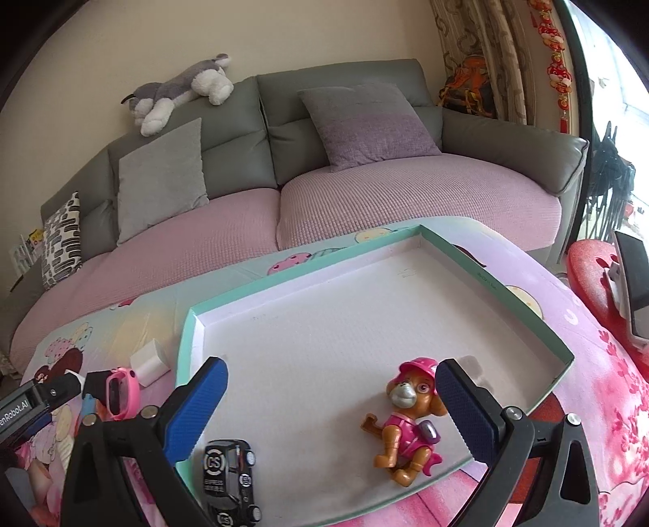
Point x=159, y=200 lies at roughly 66.2 cm from the camera.
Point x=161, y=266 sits 44.3 cm from the camera.
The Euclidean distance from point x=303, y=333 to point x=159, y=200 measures 77.2 cm.
